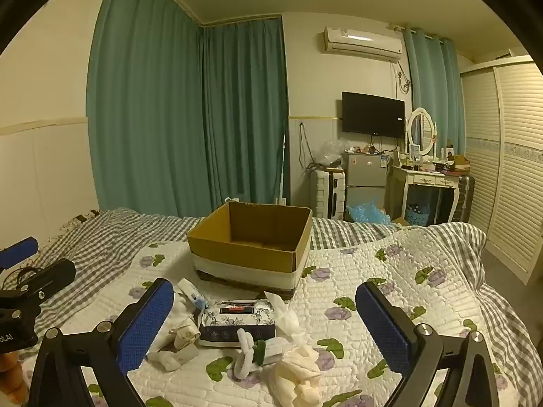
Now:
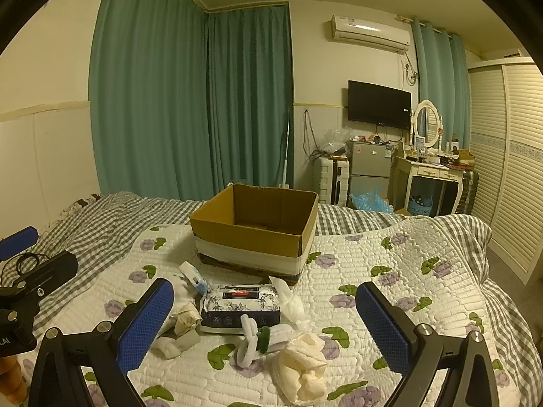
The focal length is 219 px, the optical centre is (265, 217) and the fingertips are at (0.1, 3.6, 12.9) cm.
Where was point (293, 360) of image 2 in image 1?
[288, 371]
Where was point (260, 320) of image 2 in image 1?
[256, 334]
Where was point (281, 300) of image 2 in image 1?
[276, 314]
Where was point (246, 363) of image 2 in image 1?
[243, 375]
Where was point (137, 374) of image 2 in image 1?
[138, 386]
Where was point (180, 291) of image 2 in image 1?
[178, 306]
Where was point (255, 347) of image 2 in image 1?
[252, 359]
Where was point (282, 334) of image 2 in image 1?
[277, 347]
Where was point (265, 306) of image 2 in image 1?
[261, 320]
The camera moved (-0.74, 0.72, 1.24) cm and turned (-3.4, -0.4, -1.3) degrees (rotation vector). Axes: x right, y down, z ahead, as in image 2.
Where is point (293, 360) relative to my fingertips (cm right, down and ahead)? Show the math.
Same point in image 1: (288, 371)
Lens distortion: too large to triangulate
Depth by eye ≈ 21.0 cm
Right of the camera ≈ 3.3 cm
Down from the camera ≈ 16.3 cm
Offset = (right, down, depth) - fingertips = (3.3, 16.3, 21.0) - (0.1, 3.6, 12.9) = (3.2, 12.7, 8.1) cm
Would closing now pinch that exact spot? no
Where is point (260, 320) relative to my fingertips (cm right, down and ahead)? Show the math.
Same point in image 1: (256, 334)
Lens distortion: too large to triangulate
Depth by eye ≈ 27.3 cm
Right of the camera ≈ -0.6 cm
Down from the camera ≈ 14.0 cm
Offset = (right, down, depth) - fingertips = (-0.6, 14.0, 27.3) - (0.1, 3.6, 12.9) = (-0.7, 10.4, 14.4) cm
Would closing now pinch that exact spot? no
